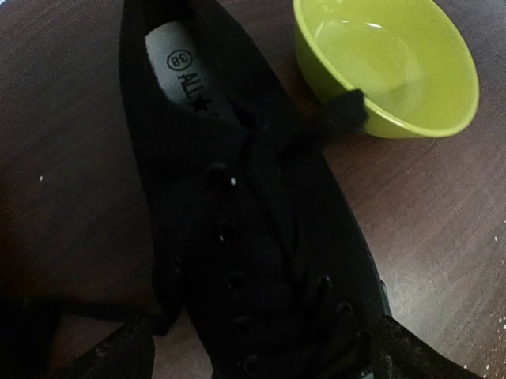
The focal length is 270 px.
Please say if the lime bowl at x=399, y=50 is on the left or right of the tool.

right

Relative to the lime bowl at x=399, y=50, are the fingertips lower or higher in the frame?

lower

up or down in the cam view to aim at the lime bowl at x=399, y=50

up

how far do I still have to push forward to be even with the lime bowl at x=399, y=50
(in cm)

10.5 centimeters

